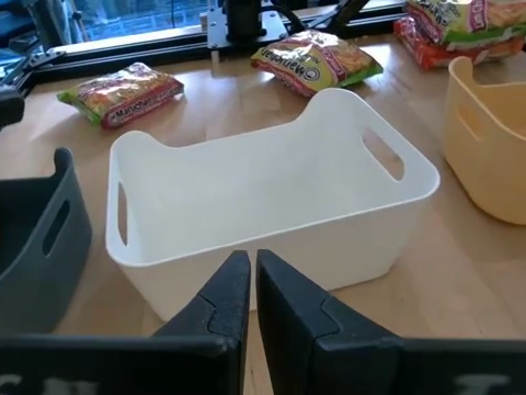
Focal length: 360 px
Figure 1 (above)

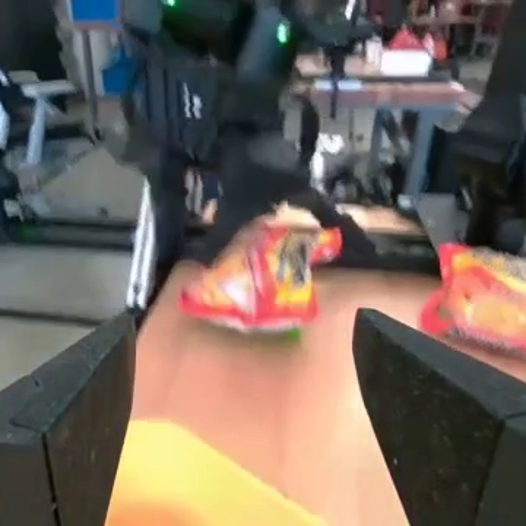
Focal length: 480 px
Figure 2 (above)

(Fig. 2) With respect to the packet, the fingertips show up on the left side of the frame.
